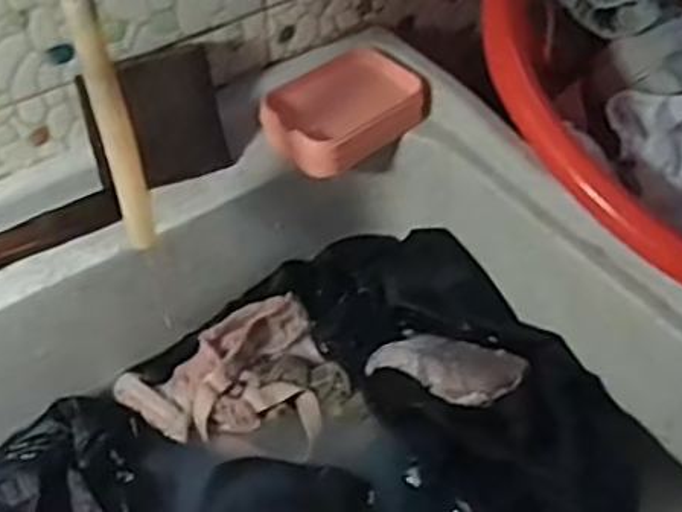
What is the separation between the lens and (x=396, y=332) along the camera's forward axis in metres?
0.724

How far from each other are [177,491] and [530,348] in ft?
0.945

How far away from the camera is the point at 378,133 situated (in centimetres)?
70.0

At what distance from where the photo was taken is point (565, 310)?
2.177 feet

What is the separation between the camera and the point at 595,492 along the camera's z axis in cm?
59.5

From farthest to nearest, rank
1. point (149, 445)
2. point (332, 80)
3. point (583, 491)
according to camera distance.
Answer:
point (332, 80) > point (149, 445) > point (583, 491)

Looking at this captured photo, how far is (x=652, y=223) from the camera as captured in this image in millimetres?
583

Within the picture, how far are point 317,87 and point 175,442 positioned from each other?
30.4 centimetres

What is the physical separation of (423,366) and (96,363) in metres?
0.255

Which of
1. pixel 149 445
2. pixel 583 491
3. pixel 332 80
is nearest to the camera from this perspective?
pixel 583 491

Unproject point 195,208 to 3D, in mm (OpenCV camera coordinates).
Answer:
(-109, -36, 656)

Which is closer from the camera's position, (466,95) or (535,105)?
(535,105)

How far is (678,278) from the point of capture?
1.899 feet

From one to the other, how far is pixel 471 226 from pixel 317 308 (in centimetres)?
14.7

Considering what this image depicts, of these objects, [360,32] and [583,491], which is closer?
[583,491]

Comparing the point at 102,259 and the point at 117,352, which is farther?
the point at 117,352

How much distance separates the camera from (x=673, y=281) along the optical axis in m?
0.580

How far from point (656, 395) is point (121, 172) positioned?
399 mm

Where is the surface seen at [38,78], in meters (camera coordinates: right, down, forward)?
(-0.211, -0.124, 0.609)

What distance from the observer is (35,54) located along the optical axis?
1.959 feet

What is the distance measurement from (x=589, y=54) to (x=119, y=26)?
40.1 cm

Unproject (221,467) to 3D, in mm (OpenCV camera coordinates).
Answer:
(-88, 156, 644)

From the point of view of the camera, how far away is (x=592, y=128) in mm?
736
